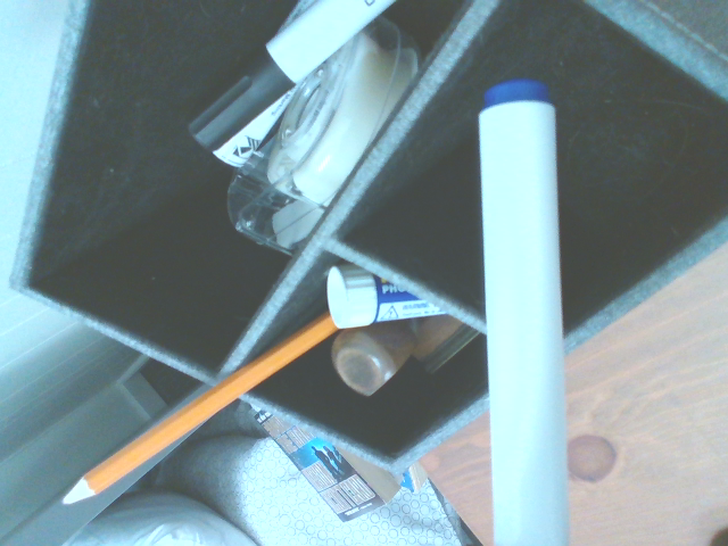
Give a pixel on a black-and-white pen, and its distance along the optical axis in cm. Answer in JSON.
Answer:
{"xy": [279, 75], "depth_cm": 19.9}

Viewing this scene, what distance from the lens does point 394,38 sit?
212 millimetres

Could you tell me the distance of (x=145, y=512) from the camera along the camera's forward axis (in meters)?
1.008

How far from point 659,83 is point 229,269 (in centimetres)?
15.5

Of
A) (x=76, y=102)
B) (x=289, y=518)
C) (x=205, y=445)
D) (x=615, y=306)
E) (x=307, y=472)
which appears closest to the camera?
(x=615, y=306)

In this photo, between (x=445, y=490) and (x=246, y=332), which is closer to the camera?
(x=246, y=332)

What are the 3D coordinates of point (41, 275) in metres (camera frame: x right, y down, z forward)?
(-0.104, 0.003, 0.223)

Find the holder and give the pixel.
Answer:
[446, 96]

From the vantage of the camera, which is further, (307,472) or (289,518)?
(289,518)

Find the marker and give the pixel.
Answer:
[522,330]

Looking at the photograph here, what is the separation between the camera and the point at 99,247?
0.238 metres

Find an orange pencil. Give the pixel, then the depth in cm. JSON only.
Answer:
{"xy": [193, 420], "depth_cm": 20.6}

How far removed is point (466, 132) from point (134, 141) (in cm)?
10.3

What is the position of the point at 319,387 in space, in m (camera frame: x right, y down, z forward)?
(-0.016, 0.042, 0.241)

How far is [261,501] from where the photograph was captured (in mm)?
1044

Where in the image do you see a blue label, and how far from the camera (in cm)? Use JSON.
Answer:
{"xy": [377, 299], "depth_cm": 19.8}

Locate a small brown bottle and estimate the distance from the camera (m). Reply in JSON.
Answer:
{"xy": [370, 358], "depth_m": 0.217}

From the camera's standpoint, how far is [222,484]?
1.100 meters

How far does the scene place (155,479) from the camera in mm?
1330

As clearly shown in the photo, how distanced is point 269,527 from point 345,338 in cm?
90.5

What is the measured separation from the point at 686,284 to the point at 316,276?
0.125 m

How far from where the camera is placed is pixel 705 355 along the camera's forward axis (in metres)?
0.238

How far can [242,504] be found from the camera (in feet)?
3.481
